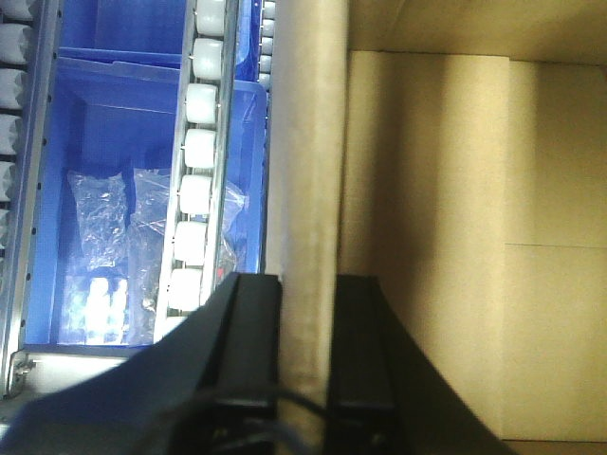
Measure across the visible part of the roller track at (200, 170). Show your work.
Real span ~ 4.3 cm
Opposite edges: (173, 168), (225, 173)
Span in pixels = sqrt((225 - 173)**2 + (173 - 168)**2) = 52 px
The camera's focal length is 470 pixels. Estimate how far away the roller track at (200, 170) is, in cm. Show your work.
Distance from the camera = focal length * real span / span in pixels = 470 * 4.3 / 52 = 38.9 cm
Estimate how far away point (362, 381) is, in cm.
8.1
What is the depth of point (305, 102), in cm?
8.8
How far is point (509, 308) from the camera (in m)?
0.314
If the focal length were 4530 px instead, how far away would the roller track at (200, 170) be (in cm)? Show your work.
Distance from the camera = focal length * real span / span in pixels = 4530 * 4.3 / 52 = 374.6 cm
